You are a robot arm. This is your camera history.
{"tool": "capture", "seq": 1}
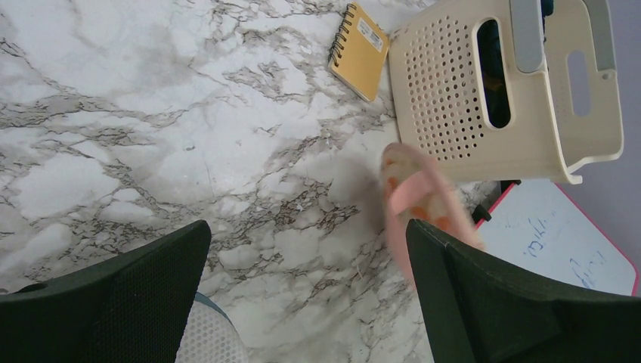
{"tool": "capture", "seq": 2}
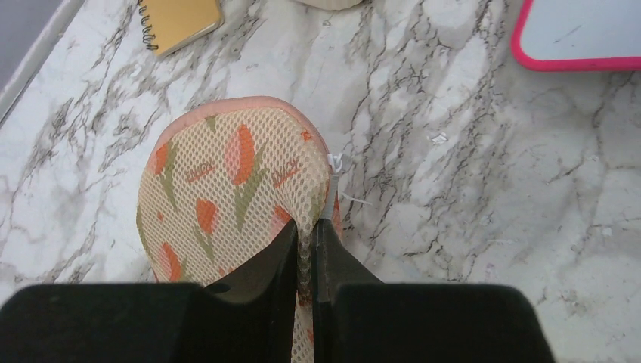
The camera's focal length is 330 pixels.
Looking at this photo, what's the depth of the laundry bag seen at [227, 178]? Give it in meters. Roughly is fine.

About 0.17 meters

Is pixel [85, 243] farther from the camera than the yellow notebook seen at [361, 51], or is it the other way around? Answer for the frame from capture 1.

The yellow notebook seen at [361, 51]

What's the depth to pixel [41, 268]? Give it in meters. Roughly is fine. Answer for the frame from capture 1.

About 0.22 meters

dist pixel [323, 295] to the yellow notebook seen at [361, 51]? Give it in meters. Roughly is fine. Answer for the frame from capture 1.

About 0.30 meters

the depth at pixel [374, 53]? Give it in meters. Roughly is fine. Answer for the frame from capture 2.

About 0.28 meters

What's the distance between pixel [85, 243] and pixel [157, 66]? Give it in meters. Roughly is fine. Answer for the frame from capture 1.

About 0.15 meters

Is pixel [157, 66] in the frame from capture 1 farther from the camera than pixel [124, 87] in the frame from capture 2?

No

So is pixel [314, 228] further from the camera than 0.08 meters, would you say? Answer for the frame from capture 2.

Yes

